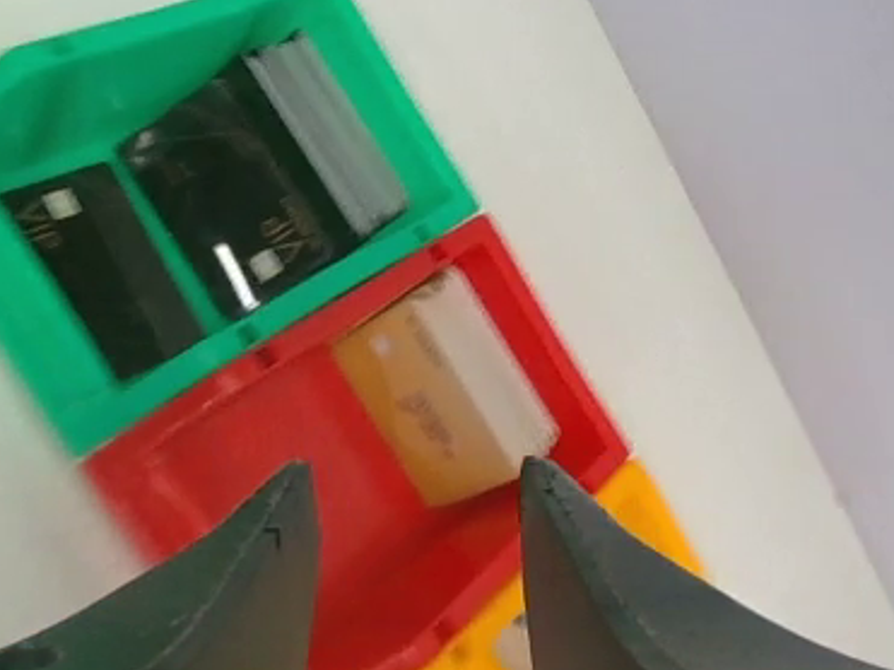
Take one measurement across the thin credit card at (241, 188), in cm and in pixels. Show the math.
Actual size ≈ 6.4 cm
Opposite edges: (171, 234), (300, 150)
Size in pixels = √((300 − 171)² + (234 − 150)²) = 154 px
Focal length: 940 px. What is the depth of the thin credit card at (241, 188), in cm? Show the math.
Depth = focal length × actual size ÷ size in pixels = 940 × 6.4 ÷ 154 = 39.1 cm
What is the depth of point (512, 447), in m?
0.40
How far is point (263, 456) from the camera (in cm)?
39.1
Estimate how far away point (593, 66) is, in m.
0.59
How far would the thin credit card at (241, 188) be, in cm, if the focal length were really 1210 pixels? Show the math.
Depth = focal length × actual size ÷ size in pixels = 1210 × 6.4 ÷ 154 = 50.3 cm
